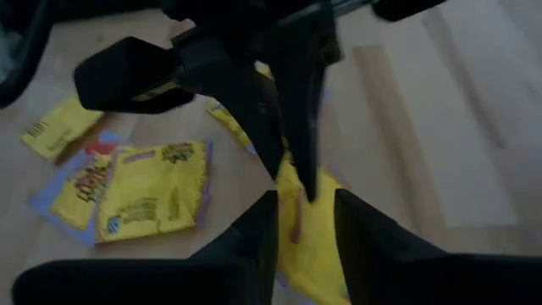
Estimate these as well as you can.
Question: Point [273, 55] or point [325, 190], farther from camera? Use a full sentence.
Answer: Between point [325, 190] and point [273, 55], the one that lies farther from the camera is point [325, 190].

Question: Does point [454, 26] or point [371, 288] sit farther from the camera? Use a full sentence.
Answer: Between point [454, 26] and point [371, 288], the one lying at greater depth is point [454, 26].

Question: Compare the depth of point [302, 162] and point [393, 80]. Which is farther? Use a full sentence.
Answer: Checking point [302, 162] against point [393, 80], the farther from the camera turns out to be point [393, 80].

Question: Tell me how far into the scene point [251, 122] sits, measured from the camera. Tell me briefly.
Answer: The depth at point [251, 122] is 5.0 inches.

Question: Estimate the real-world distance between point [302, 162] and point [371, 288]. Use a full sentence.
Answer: The actual distance between point [302, 162] and point [371, 288] is close to 2.5 inches.

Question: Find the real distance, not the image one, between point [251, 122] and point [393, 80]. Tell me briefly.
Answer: Between point [251, 122] and point [393, 80], the distance is 6.3 inches.

